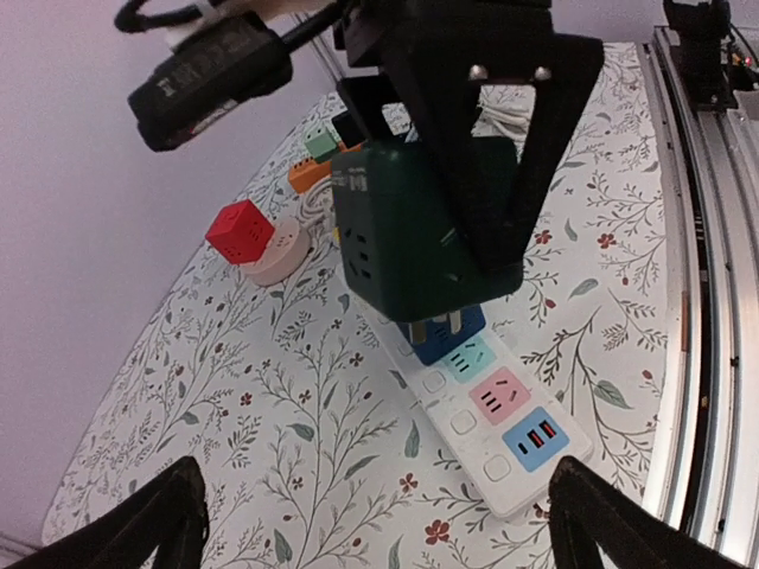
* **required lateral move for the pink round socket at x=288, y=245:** left
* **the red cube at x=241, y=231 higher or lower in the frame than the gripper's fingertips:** higher
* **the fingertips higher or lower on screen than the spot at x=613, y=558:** higher
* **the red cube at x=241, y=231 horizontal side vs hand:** left
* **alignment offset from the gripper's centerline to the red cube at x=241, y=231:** 170 millimeters left, then 64 millimeters down
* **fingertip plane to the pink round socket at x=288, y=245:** 410 millimeters
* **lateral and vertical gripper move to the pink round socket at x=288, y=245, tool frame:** 112 millimeters left, then 86 millimeters down
